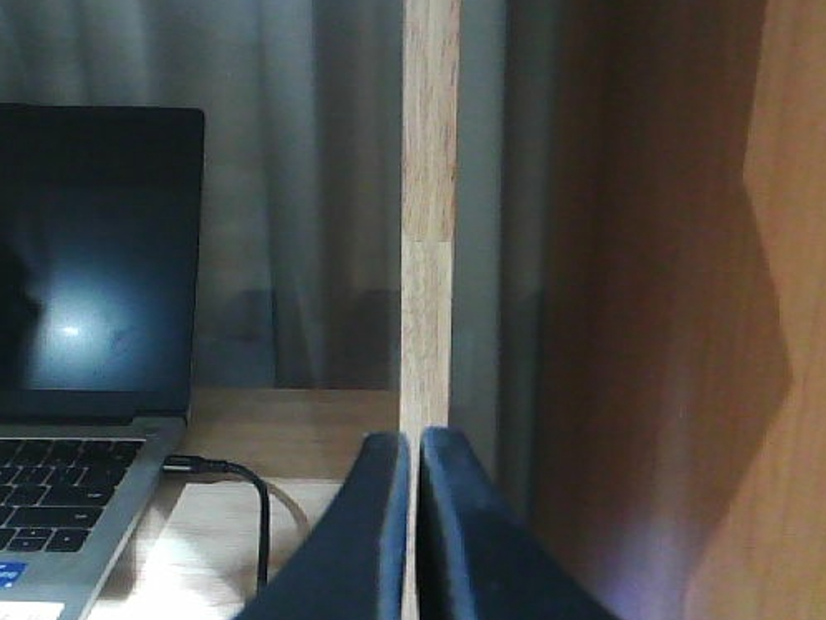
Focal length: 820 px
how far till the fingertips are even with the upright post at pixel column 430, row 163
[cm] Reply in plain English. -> Counting only the direction the gripper points, the upright post at pixel column 430, row 163 is ahead of the jaw tips by 16.7 cm.
